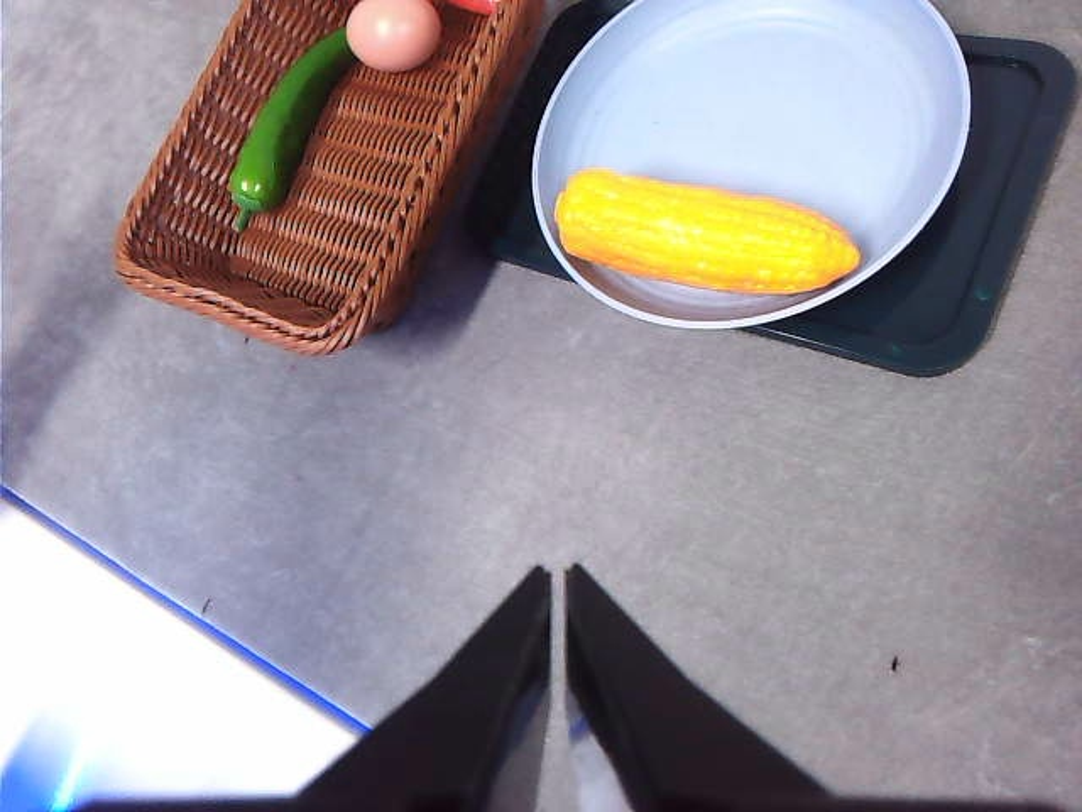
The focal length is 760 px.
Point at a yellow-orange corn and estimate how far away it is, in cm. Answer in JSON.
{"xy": [705, 230], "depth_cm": 33.0}
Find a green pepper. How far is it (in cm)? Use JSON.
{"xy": [284, 119], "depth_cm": 46.9}
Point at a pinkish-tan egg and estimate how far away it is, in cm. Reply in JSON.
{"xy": [401, 31], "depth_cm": 44.2}
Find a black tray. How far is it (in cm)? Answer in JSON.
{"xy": [972, 288], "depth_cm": 32.4}
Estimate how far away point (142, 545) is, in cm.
45.5
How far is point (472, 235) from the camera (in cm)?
43.1
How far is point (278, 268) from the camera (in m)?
0.463
